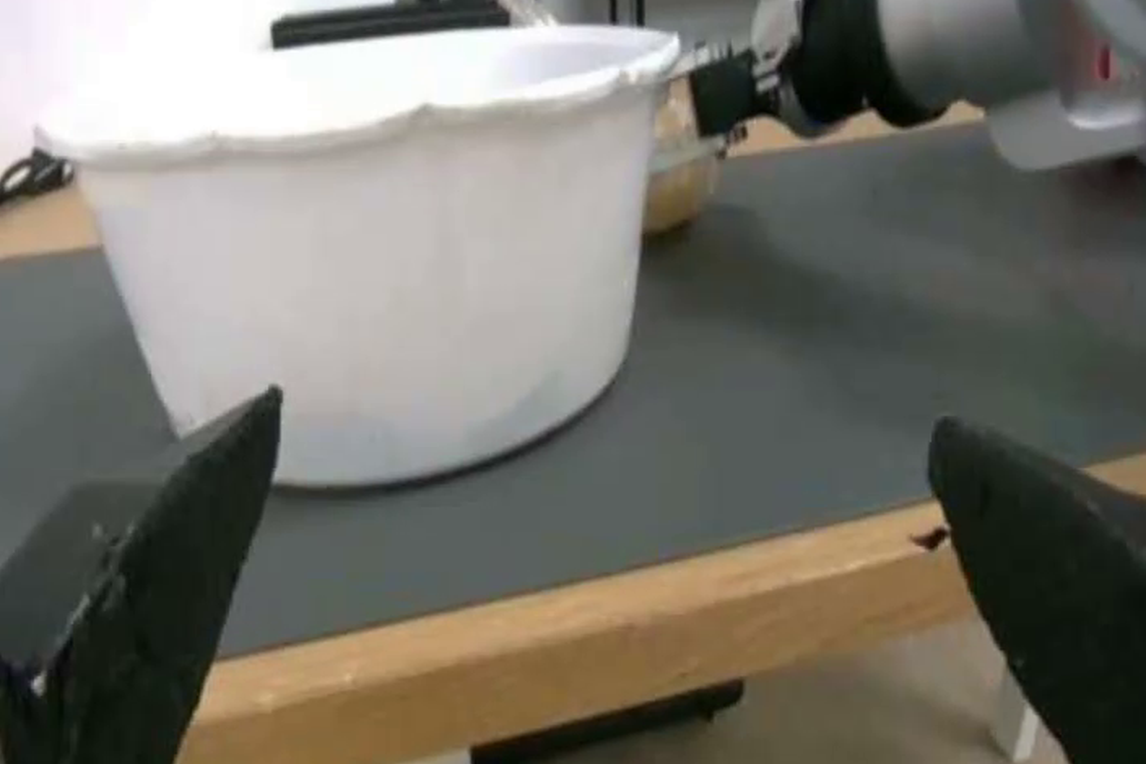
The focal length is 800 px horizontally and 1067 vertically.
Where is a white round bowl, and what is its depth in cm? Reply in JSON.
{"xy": [381, 228], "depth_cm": 22.7}
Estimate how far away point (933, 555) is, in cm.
23.3
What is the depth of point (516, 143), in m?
0.23
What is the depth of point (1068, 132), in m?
0.29
